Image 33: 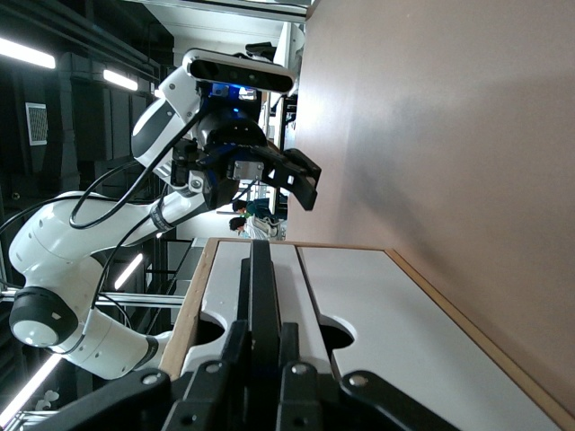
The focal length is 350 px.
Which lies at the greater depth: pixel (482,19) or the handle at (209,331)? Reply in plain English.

For pixel (482,19) versus the handle at (209,331), the deeper object is pixel (482,19).

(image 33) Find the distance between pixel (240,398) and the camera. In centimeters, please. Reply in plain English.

From the lens, pixel (240,398) is about 12.9 centimetres away.

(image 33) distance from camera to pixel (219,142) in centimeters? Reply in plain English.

Pixel (219,142) lies at roughly 38.0 centimetres from the camera.

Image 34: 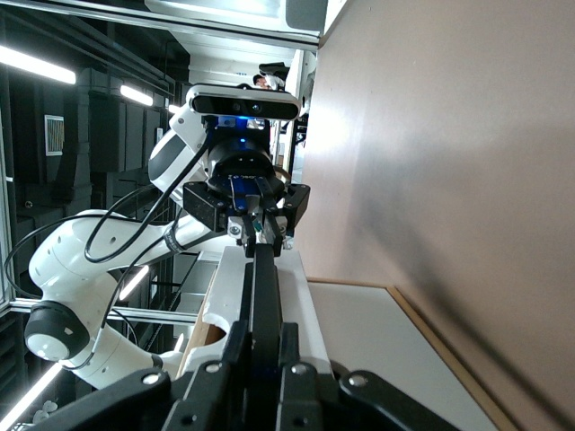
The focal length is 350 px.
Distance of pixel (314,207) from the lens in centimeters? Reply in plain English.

Looking through the camera, pixel (314,207) is about 98.2 centimetres away.

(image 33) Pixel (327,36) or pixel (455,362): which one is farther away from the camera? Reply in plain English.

Seen from the camera, of pixel (327,36) and pixel (455,362) the further one is pixel (327,36).

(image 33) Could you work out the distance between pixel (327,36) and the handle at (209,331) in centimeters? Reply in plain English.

In the real scene, pixel (327,36) and the handle at (209,331) are separated by 80.2 centimetres, point to point.

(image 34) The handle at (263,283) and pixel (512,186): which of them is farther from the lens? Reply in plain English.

As for the handle at (263,283) and pixel (512,186), the farther away is pixel (512,186).

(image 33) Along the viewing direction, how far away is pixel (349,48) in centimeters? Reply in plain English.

Pixel (349,48) lies at roughly 62.6 centimetres from the camera.

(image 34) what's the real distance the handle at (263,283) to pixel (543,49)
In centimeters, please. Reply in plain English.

Measured in 3D, the distance from the handle at (263,283) to pixel (543,49) is 22.6 centimetres.

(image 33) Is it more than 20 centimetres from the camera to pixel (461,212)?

Yes

